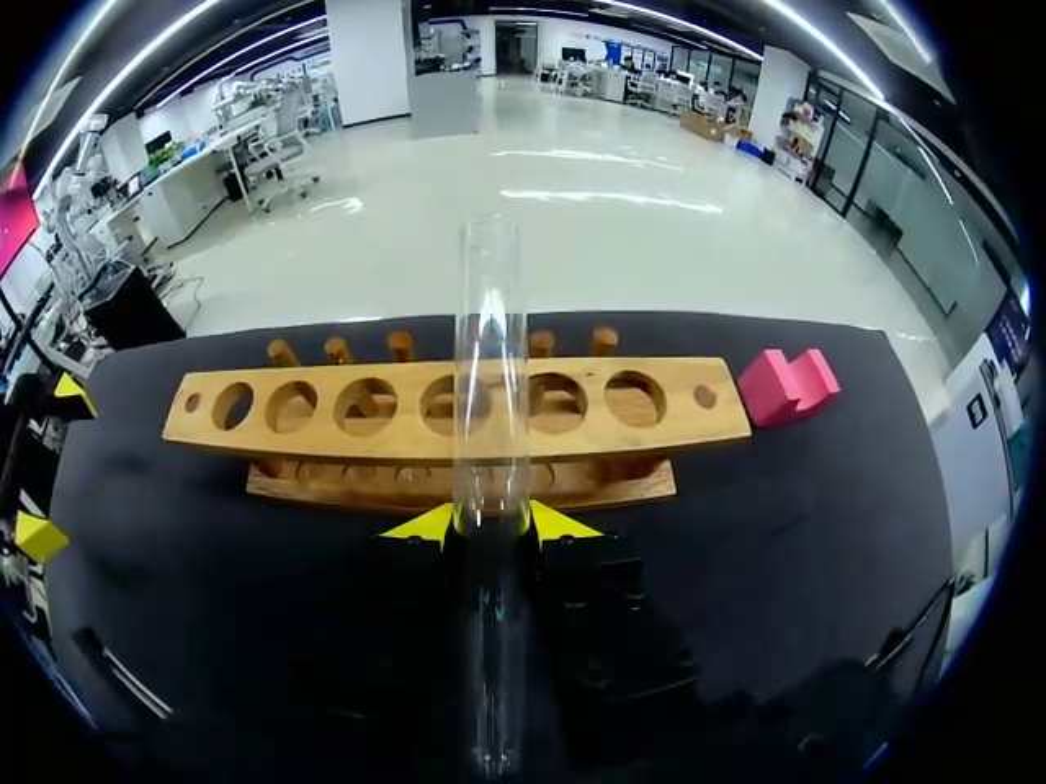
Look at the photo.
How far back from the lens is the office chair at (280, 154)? roughly 184.6 cm
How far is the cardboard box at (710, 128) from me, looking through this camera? roughly 358.5 cm
